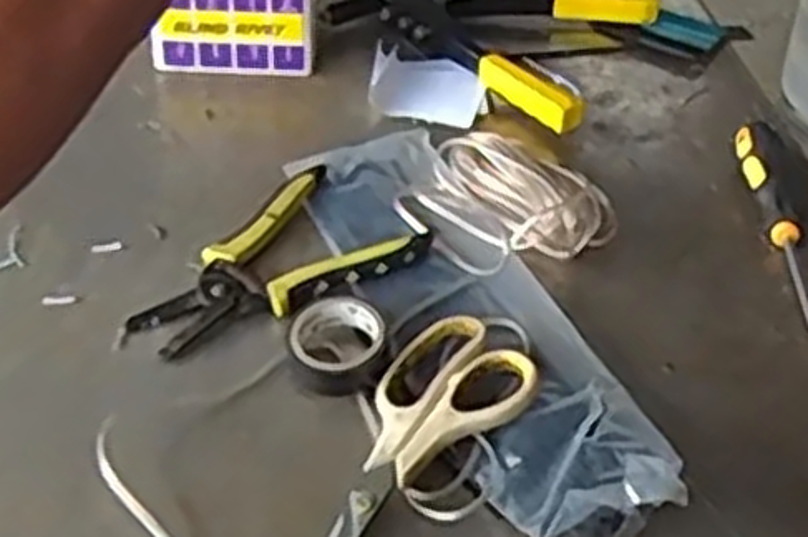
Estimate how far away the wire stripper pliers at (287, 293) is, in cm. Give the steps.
Opposite edges: (158, 351), (431, 237)
Real size across the view: about 16.9 cm
Size in pixels = sqrt((431 - 158)^2 + (351 - 237)^2) = 296 px
Focal length: about 1150 px
Depth = focal length * real size / size in pixels = 1150 * 16.9 / 296 = 65.7 cm
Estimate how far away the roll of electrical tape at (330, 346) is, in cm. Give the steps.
Opposite edges: (286, 345), (387, 345)
Real size across the view: about 5.3 cm
Size in pixels = 387 - 286 = 101 px
Depth = focal length * real size / size in pixels = 1150 * 5.3 / 101 = 60.3 cm
